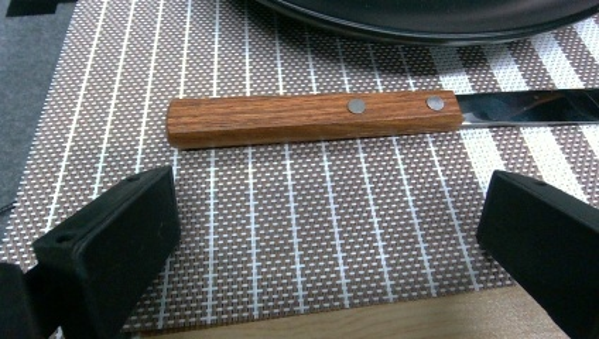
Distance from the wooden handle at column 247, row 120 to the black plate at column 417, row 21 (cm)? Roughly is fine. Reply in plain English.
As the crow flies, the black plate at column 417, row 21 to the wooden handle at column 247, row 120 is 7 centimeters.
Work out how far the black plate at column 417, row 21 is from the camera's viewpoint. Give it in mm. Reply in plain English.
Looking through the camera, the black plate at column 417, row 21 is about 107 millimeters away.
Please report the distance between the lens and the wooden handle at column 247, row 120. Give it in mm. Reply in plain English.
The estimated depth of the wooden handle at column 247, row 120 from the camera is 98 millimeters.
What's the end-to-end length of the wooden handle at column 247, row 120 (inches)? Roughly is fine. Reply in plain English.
End to end, the wooden handle at column 247, row 120 spans about 4 inches.
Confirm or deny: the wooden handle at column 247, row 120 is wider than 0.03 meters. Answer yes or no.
no
